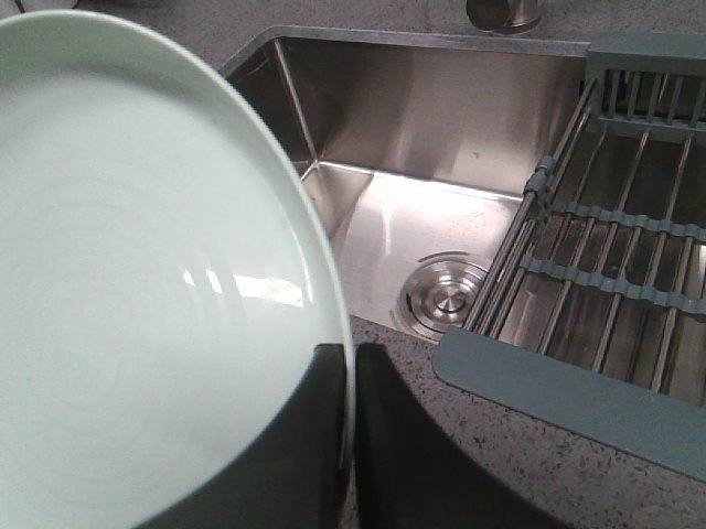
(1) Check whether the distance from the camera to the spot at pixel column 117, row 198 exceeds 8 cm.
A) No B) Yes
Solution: B)
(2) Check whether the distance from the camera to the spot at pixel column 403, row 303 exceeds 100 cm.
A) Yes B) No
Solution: B)
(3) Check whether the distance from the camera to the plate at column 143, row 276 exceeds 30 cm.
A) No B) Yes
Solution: A)
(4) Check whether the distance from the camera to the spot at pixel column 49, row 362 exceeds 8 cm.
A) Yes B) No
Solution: A)
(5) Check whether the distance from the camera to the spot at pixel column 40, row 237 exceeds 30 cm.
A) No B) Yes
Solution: A)
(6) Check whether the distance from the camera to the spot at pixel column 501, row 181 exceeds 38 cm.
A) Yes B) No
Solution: A)
